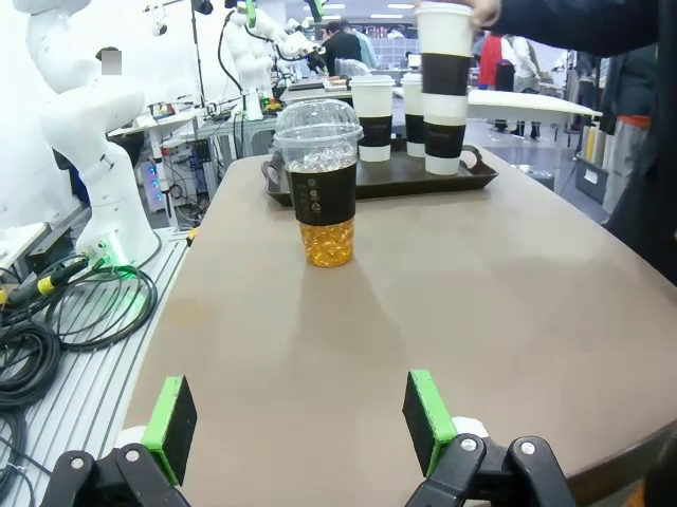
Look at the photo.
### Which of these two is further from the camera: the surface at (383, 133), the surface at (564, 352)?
surface at (383, 133)

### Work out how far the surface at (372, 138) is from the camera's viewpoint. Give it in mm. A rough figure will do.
612

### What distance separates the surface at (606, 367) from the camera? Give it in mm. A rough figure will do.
230

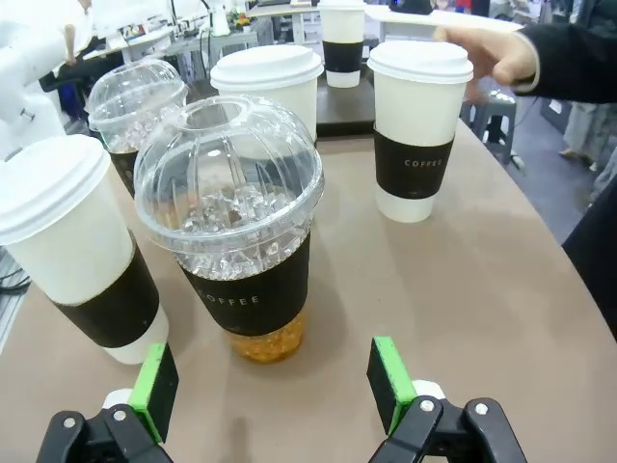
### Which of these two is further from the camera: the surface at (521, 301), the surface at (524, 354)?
surface at (521, 301)

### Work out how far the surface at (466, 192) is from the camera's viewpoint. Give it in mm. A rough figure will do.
346

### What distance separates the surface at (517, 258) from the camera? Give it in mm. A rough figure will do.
264

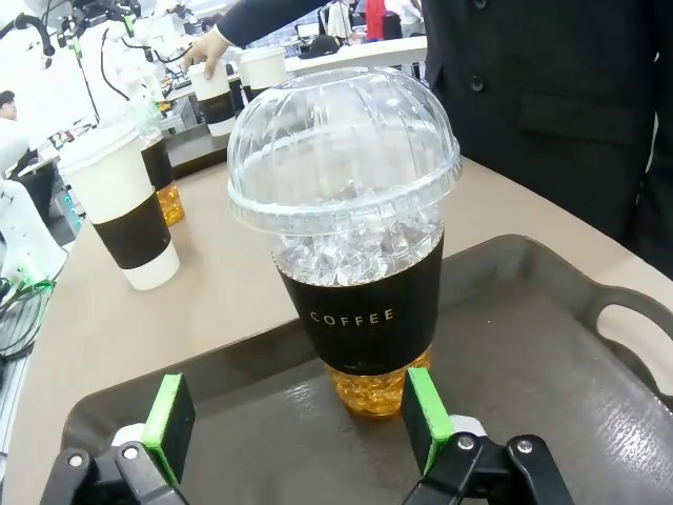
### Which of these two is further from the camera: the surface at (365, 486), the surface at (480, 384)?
surface at (480, 384)

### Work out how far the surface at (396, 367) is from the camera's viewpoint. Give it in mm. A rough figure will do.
178

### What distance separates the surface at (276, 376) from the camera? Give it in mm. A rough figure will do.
269

